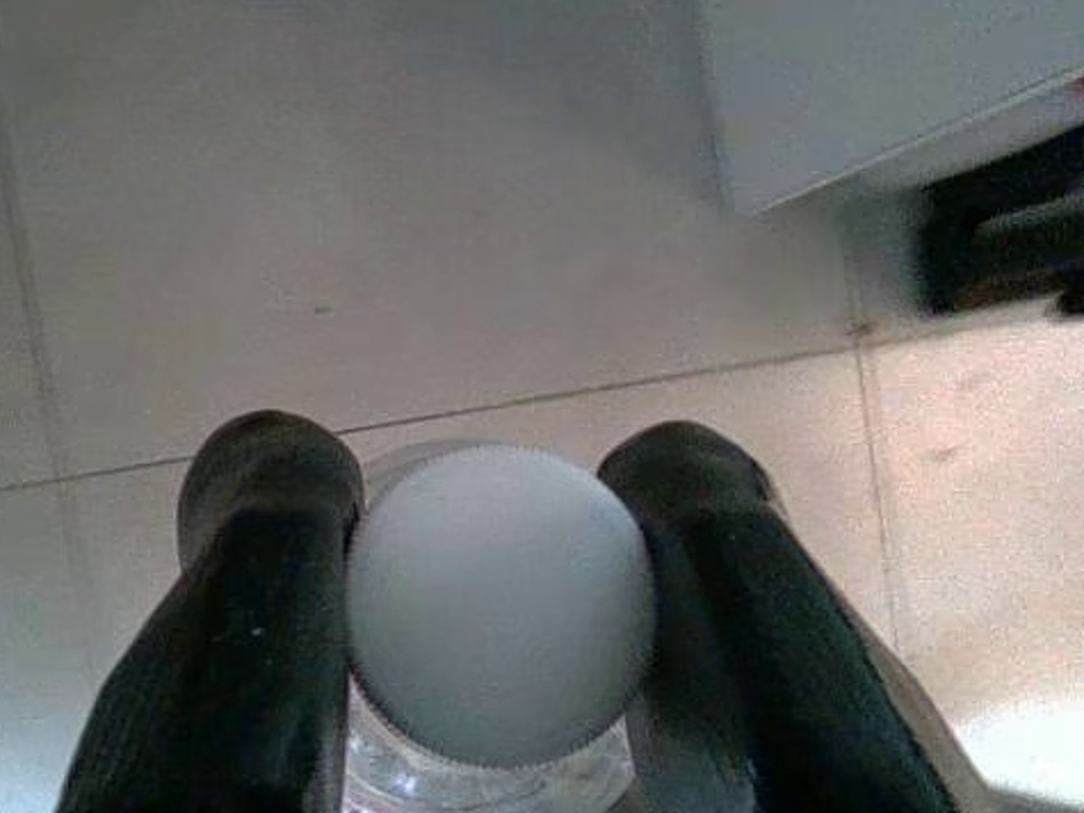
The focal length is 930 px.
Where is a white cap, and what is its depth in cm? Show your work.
Pixel: (500, 592)
Edges: (500, 446), (500, 766)
Apparent size = 766 − 446 = 320 px
True size ≈ 2.8 cm
Depth = focal length × true size / apparent size = 930 × 2.8 / 320 = 8.1 cm
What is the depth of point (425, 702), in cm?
7.8
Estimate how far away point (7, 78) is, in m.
0.633
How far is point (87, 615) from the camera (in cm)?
64.7
